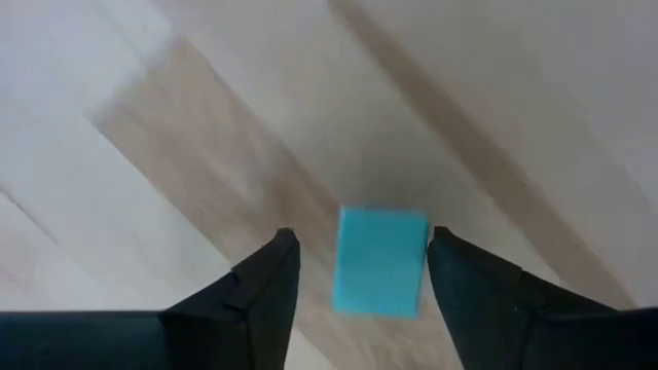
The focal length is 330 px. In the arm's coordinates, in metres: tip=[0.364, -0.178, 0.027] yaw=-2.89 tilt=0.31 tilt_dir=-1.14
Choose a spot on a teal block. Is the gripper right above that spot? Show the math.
Teal block: at (380, 260)
Going straight down, the gripper lands at: (362, 246)
Offset right in the picture ≈ 0.005 m
Offset up in the picture ≈ -0.003 m
Picture right, in the arm's axes = (cos(yaw), sin(yaw)) = (cos(-2.89), sin(-2.89)) = (-0.969, -0.249)
Picture up, in the arm's axes = (-sin(yaw), cos(yaw)) = (0.249, -0.969)
Move = offset right × picture right + offset up × picture up = 0.005 × (-0.969, -0.249) + (-0.003) × (0.249, -0.969) = (-0.006, 0.002) m
Target = tip + move = (0.364, -0.178) + (-0.006, 0.002) = (0.358, -0.176) m
Distance to move = √((-0.006)² + 0.002²) = 0.006 m
Lined up (within 0.02 m)? 0.006 < 0.02, so yes
